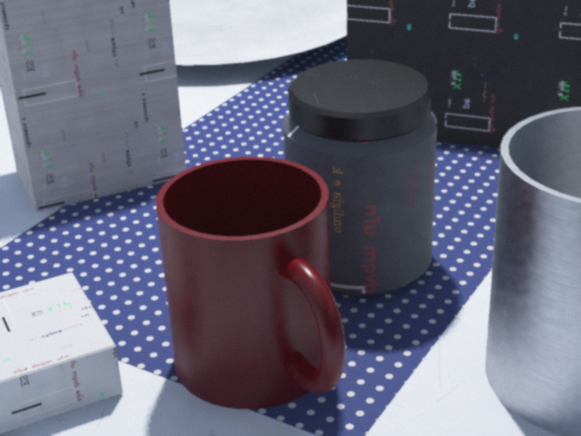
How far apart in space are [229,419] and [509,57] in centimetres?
30.7

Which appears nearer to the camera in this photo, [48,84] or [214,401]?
[214,401]

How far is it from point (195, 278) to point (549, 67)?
0.999 ft

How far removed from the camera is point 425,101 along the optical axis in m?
0.486

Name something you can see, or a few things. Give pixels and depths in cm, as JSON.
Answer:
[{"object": "jar", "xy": [369, 167], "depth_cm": 48.1}]

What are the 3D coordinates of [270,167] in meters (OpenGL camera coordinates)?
(-0.009, 0.023, -0.470)

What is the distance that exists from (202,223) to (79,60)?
0.521 feet

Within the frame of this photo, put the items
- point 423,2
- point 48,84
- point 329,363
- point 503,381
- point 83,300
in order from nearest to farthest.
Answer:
point 329,363 < point 503,381 < point 83,300 < point 48,84 < point 423,2

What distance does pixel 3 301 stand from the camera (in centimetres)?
48.4

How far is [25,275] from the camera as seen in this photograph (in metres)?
0.554

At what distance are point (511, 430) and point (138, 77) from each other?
11.85 inches

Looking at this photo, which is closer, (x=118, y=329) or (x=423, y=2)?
(x=118, y=329)

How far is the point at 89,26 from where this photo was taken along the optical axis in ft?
1.886

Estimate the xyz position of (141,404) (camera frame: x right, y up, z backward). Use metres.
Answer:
(-0.067, -0.083, -0.459)

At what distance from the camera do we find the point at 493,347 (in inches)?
17.70

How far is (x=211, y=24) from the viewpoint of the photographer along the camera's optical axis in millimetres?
880

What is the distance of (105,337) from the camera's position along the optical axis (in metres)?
0.456

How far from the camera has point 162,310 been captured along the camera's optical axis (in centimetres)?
52.1
